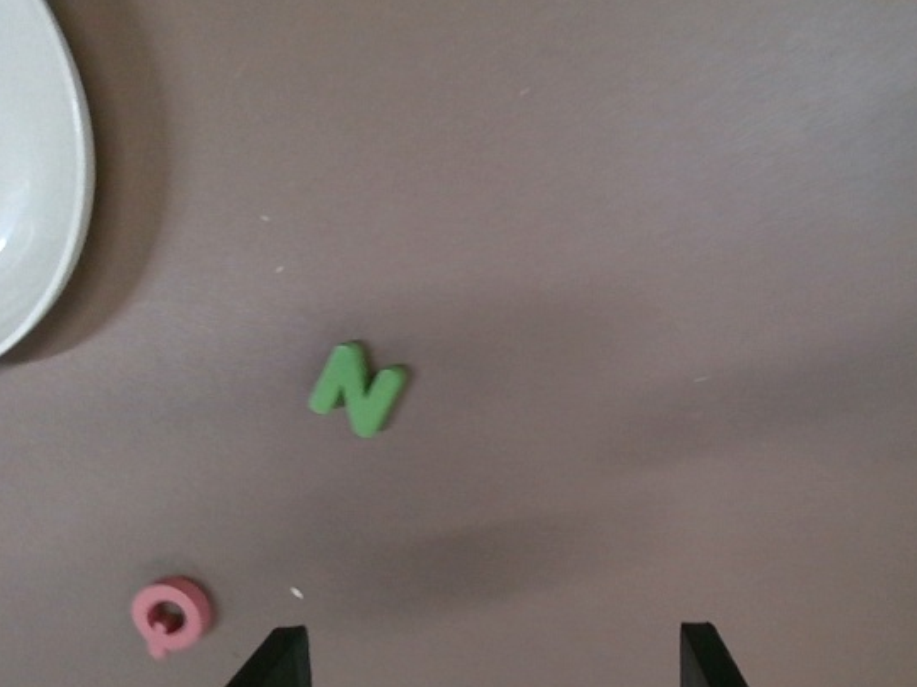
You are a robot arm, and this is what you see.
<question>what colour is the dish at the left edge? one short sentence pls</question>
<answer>The dish is white.</answer>
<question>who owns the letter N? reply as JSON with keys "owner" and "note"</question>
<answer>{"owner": null, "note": "can't tell who owns it from a photo"}</answer>
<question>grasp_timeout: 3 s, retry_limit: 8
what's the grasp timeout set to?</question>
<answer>3 s</answer>
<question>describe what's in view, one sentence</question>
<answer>A top-down view of a brownish surface with two toy letters, an N and a Q, part of a dish at the left edge, and two dark gripper tips at the bottom.</answer>
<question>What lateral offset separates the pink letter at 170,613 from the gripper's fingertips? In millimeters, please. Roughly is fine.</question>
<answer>left by 159 millimetres</answer>
